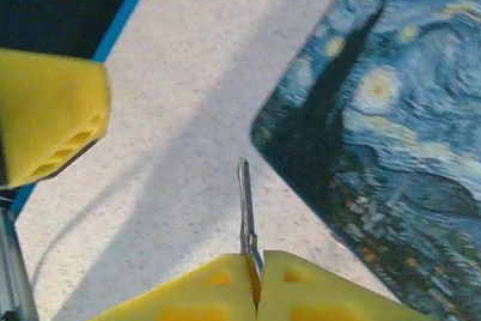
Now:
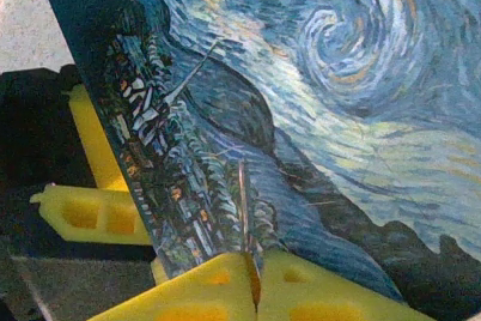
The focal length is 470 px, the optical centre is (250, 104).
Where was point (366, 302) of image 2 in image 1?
on the gripper
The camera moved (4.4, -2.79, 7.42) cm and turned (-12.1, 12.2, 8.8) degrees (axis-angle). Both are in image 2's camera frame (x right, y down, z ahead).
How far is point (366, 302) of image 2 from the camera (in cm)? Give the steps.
Same point in image 1: it moves with the camera, so can't triangulate
Depth by eye ≈ 7.0 cm
